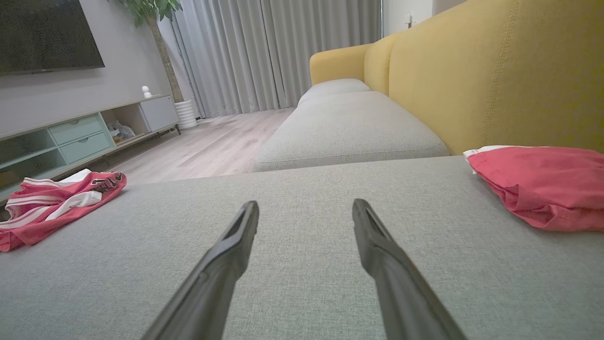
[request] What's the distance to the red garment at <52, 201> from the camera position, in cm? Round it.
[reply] 42 cm
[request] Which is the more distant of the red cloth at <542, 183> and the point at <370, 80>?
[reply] The point at <370, 80>
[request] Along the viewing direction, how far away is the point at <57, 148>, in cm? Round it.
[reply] 164 cm
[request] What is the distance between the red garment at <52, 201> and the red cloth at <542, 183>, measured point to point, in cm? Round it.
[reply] 76 cm
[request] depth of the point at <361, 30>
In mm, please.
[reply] 3123 mm
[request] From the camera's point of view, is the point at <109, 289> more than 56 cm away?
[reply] No
